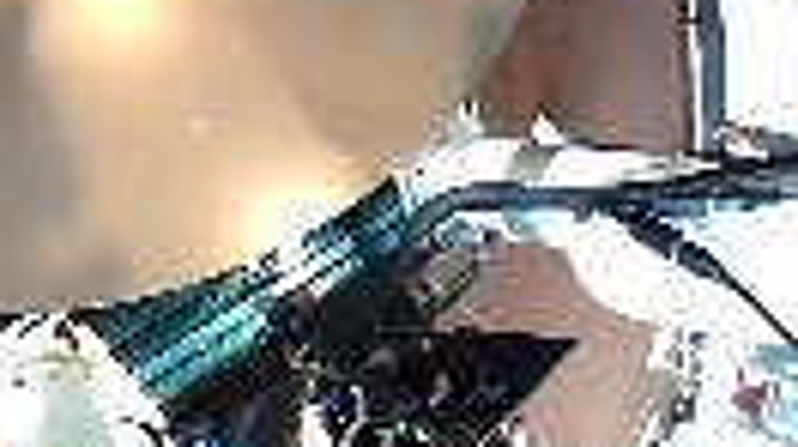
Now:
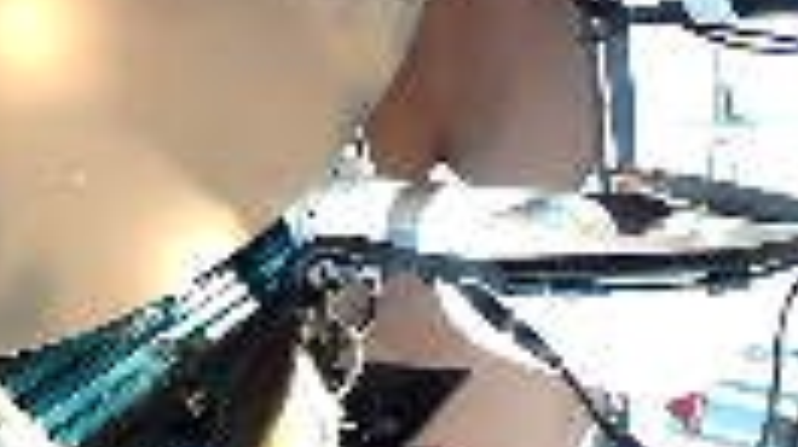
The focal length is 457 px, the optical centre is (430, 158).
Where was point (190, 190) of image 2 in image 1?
[308, 139]
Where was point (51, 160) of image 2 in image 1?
[165, 103]
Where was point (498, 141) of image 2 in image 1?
[593, 120]
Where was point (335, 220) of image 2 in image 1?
[447, 177]
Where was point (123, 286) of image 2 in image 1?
[225, 239]
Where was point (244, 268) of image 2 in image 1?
[351, 226]
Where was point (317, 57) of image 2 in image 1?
[437, 8]
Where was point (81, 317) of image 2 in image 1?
[178, 270]
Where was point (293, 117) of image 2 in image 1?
[412, 69]
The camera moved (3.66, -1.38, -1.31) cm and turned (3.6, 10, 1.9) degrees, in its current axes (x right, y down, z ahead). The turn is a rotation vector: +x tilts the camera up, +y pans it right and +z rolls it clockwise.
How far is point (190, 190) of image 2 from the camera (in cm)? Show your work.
In image 1: (308, 139)
Lens distortion: too large to triangulate
Depth by eye: about 32.1 cm
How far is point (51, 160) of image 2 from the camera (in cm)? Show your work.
In image 1: (165, 103)
Lens distortion: too large to triangulate
Depth by eye: about 24.0 cm
